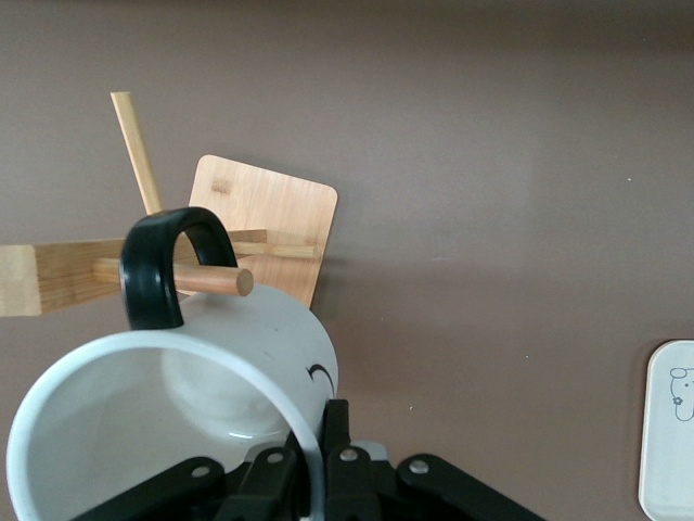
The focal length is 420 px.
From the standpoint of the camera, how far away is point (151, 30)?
46.2 centimetres

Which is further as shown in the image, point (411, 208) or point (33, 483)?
point (411, 208)

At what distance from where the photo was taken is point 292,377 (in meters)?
0.132

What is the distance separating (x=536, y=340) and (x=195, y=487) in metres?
0.452

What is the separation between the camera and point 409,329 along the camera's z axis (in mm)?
483

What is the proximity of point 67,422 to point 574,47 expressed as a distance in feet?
1.758

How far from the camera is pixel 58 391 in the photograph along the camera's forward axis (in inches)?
5.01

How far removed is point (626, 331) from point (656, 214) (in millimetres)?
134

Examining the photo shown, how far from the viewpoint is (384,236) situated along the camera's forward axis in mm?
473

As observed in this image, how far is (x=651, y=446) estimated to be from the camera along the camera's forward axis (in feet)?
1.579

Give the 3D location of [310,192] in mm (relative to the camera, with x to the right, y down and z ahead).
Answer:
(-44, -80, 464)

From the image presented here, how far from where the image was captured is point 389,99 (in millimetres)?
458

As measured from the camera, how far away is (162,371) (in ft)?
0.612

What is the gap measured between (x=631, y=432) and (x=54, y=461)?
56.2 cm

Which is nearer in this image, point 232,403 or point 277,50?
point 232,403

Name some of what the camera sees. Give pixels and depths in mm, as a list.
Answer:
- cup (163, 413): 185 mm
- leaning post (54, 277): 156 mm
- black loop handle (163, 266): 125 mm

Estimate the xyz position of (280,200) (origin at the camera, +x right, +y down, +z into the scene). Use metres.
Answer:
(-0.078, -0.072, 0.466)
